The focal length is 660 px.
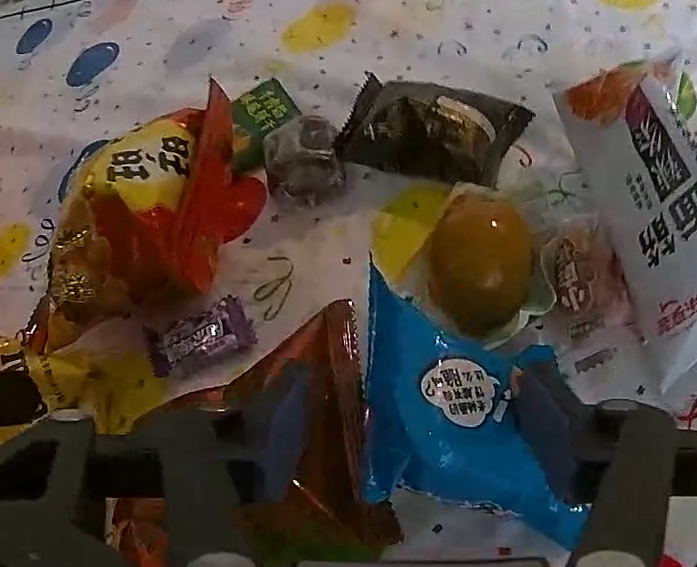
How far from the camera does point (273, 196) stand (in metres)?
0.296

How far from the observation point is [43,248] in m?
0.325

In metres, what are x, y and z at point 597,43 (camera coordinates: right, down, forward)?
(0.123, -0.118, 0.298)

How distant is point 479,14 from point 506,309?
19.8 centimetres

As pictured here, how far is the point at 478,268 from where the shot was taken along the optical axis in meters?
0.217

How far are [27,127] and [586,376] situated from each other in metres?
0.385

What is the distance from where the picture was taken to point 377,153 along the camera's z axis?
0.274m

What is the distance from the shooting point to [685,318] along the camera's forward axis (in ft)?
0.602

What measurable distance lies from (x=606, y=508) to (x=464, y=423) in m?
0.090

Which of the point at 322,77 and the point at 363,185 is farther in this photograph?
the point at 322,77

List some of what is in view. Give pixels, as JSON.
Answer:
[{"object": "brown packet", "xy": [318, 423]}]

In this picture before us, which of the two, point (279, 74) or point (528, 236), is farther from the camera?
point (279, 74)

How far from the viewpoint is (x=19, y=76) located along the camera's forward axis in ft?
1.526

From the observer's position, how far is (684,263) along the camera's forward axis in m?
0.183

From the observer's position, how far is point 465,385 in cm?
16.0

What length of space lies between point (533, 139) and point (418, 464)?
169mm

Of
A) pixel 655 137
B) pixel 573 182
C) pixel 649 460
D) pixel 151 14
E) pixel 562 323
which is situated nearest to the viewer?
pixel 649 460

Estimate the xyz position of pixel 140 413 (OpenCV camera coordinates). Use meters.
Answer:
(-0.081, 0.051, 0.246)
